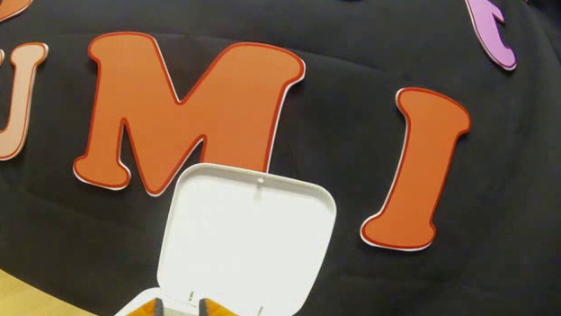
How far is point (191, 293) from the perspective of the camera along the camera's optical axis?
0.286 m

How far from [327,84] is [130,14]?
0.343 metres

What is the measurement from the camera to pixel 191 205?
29.0cm

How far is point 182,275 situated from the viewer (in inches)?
11.30

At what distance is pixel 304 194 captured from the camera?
0.293 meters

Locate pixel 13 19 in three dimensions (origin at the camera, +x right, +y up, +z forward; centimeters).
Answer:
(-54.0, 38.9, 36.3)

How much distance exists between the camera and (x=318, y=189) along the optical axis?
0.291m

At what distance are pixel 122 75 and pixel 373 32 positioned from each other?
410 millimetres

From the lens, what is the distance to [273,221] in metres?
0.293

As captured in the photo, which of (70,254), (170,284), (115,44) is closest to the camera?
(170,284)

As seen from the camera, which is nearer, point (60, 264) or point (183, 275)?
point (183, 275)

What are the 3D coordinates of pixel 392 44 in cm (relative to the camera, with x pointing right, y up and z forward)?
(20.3, 20.6, 42.1)

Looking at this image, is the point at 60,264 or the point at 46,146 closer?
the point at 46,146

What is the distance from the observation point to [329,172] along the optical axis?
1.384ft

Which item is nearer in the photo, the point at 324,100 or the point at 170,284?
the point at 170,284

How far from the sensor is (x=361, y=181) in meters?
0.427

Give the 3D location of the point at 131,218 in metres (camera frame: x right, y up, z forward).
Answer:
(-0.236, -0.112, 0.412)

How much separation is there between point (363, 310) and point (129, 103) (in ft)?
1.871

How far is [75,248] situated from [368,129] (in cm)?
57.3

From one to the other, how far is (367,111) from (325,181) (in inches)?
5.24

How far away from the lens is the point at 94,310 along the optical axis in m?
0.454

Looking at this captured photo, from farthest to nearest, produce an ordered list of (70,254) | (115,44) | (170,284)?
(70,254) → (115,44) → (170,284)

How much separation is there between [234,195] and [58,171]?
35.2 cm
